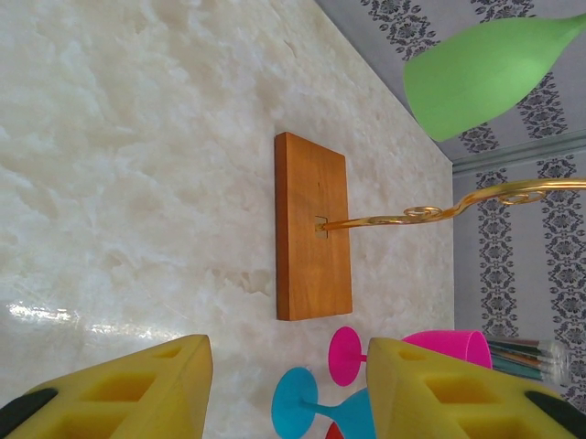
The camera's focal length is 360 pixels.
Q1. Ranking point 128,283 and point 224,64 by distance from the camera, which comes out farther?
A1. point 224,64

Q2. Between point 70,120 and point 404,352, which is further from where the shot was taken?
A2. point 70,120

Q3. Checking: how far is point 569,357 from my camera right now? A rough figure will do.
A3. about 690 millimeters

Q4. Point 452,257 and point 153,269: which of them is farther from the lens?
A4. point 452,257

